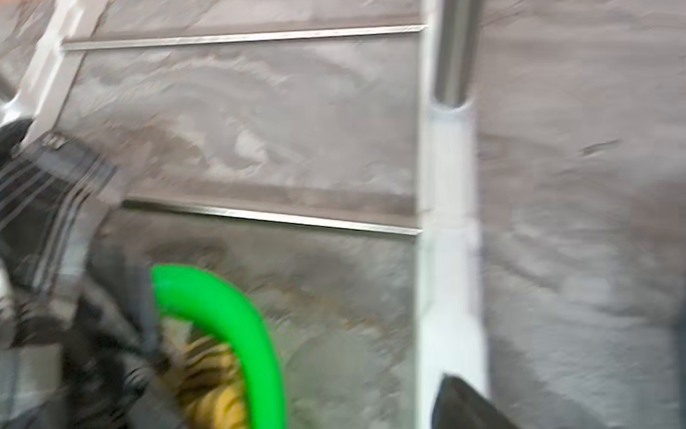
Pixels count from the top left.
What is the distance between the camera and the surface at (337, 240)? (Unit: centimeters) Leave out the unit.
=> 38.7
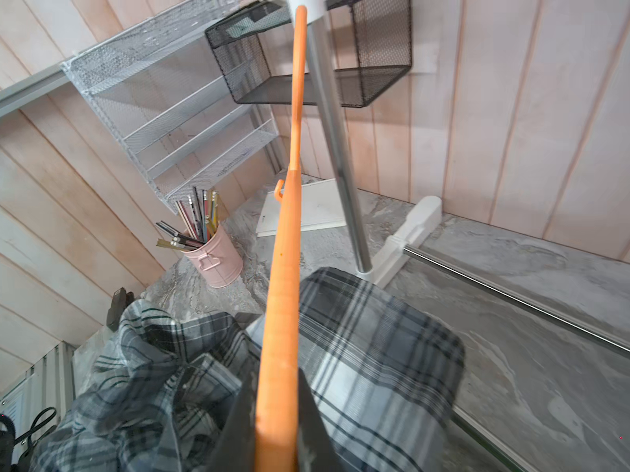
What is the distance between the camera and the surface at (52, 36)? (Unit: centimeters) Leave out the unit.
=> 41.6
